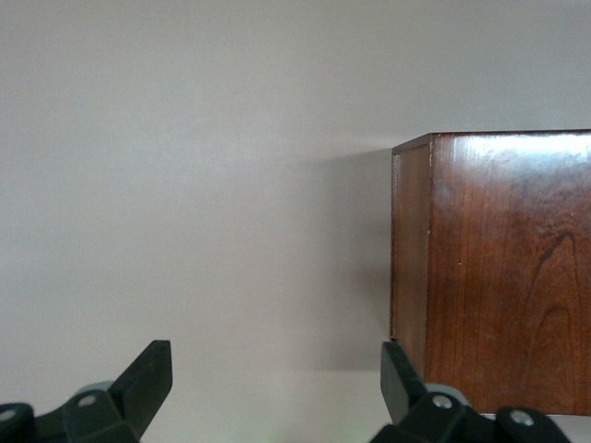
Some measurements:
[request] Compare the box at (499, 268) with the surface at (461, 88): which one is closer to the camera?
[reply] box at (499, 268)
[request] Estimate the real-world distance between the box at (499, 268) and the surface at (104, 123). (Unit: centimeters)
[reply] 65.7
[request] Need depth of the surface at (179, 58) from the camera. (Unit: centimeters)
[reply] 60.8
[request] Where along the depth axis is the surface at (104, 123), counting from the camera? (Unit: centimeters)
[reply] 62.9
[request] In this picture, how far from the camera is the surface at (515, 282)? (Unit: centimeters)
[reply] 41.6
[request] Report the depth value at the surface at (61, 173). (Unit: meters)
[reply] 0.644
